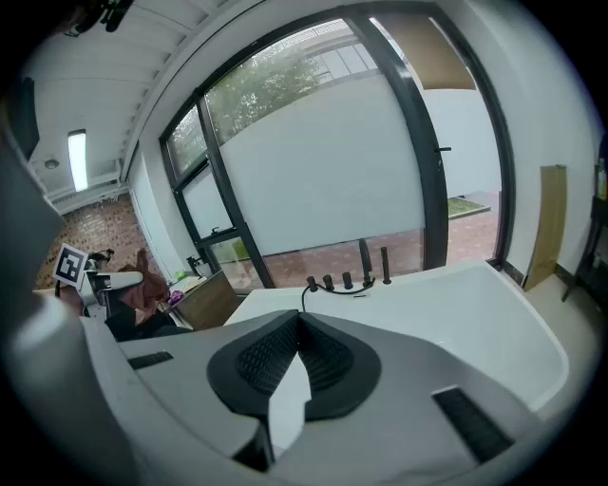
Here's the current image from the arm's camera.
<question>What's the 3D distance the point at [394, 257] to the point at [305, 193]?
A: 129 cm
B: 90 cm</question>
<answer>B: 90 cm</answer>
<question>From where this photo was taken, how far away is the point at [305, 193]?
A: 55 cm
B: 29 cm
C: 107 cm
D: 15 cm</question>
<answer>C: 107 cm</answer>
<question>Where along the depth axis is the point at [379, 148], counting from the camera?
A: 80 cm
B: 132 cm</question>
<answer>A: 80 cm</answer>
<question>Say the depth of the point at [425, 218].
A: 173 cm
B: 87 cm</question>
<answer>B: 87 cm</answer>
<question>How far is the point at [257, 134] located from the point at [358, 175]?
A: 150 cm
B: 86 cm
C: 260 cm</question>
<answer>B: 86 cm</answer>
<question>Compared with the point at [358, 175], is the point at [394, 257] farther from the camera?
A: Yes
B: No</question>
<answer>A: Yes</answer>
